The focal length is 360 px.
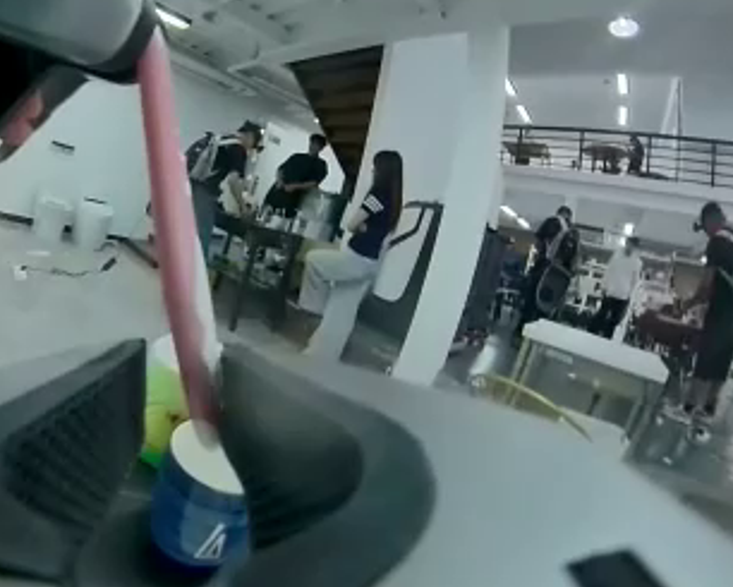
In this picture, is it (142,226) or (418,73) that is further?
(142,226)

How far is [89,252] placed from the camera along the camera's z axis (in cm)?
297.2

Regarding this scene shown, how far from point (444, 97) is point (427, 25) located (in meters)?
0.551

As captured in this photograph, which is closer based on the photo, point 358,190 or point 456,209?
point 456,209

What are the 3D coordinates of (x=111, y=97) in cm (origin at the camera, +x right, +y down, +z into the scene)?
(-275.8, -215.8, 294.8)

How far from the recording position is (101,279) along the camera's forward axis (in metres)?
2.575

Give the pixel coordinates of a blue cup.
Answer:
(197, 506)

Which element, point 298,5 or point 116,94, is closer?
point 298,5

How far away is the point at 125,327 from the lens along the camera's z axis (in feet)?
6.918

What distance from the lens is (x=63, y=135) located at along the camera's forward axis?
2708 mm

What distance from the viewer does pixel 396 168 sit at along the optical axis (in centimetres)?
245.2

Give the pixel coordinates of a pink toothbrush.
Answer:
(161,159)

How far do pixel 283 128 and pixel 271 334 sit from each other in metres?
2.927

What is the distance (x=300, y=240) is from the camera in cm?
293.7

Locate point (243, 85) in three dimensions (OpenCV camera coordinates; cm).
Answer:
(-133.7, -250.1, 375.0)

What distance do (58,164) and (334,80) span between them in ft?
10.761

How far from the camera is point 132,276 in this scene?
2.934 meters

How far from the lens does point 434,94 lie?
2.684 m

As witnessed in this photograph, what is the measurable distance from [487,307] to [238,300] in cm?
217.8
